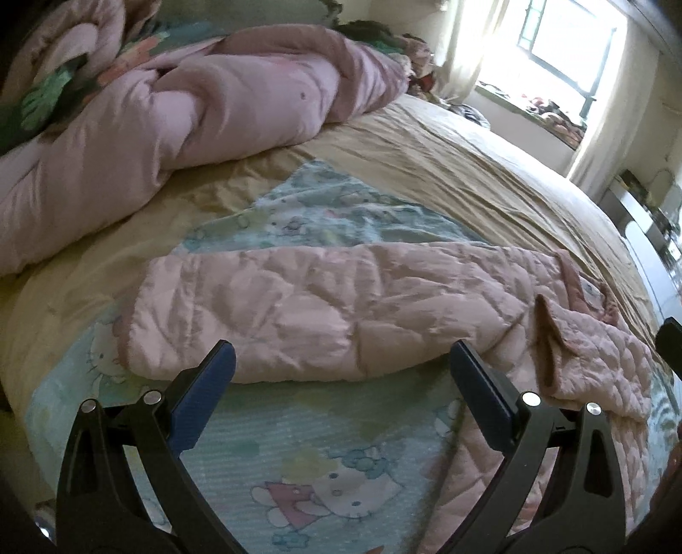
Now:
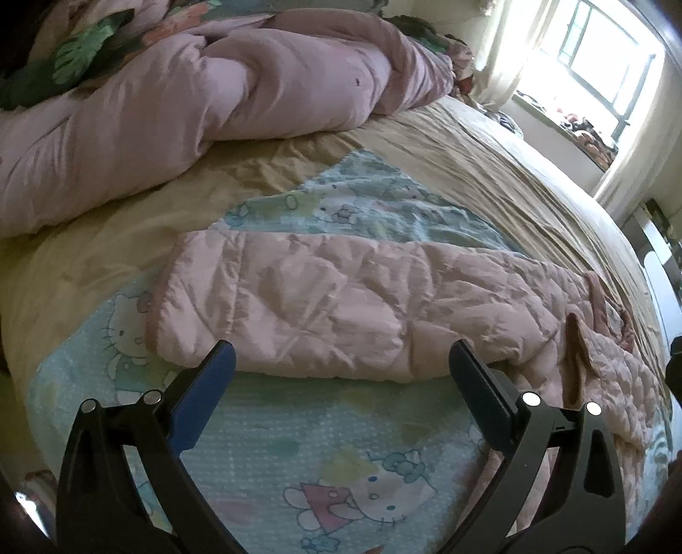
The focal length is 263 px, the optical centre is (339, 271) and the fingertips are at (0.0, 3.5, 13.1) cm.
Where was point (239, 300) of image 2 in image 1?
[195, 316]
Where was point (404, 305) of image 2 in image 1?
[351, 307]
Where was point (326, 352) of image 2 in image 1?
[272, 357]
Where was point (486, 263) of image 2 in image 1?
[437, 256]
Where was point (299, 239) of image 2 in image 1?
[247, 255]
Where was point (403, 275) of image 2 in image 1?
[348, 278]
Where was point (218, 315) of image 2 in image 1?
[178, 332]
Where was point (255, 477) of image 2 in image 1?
[223, 477]
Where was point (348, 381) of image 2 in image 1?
[300, 383]
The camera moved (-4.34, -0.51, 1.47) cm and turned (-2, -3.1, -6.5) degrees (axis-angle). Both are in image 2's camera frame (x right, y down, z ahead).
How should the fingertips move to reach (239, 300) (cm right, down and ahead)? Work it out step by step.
Match in image 1: (195, 316)
Lens distortion: too large to triangulate
Depth by eye ≈ 22.4 cm
Right of the camera ≈ -9.1 cm
Down from the camera ≈ 2.6 cm
From the fingertips = (right, down, depth) − fingertips = (-9.1, 2.6, 22.4) − (0.0, 3.5, 13.1) = (-9.1, -0.9, 9.3) cm
Between the fingers? no
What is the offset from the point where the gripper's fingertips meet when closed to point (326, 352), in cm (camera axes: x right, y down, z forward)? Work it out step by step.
Match in image 1: (272, 357)
Lens distortion: too large to triangulate
Depth by eye ≈ 20.8 cm
Right of the camera ≈ -1.1 cm
Down from the camera ≈ 6.6 cm
From the fingertips = (right, down, depth) − fingertips = (-1.1, 6.6, 20.8) − (0.0, 3.5, 13.1) = (-1.1, 3.1, 7.7) cm
Between the fingers? no
